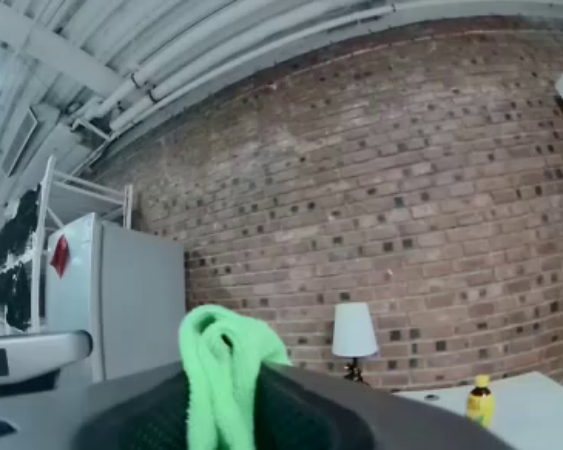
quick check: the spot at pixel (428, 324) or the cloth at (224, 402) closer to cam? the cloth at (224, 402)
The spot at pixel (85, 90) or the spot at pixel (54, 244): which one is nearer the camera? the spot at pixel (54, 244)
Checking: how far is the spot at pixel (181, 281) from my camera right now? around 113.0 cm
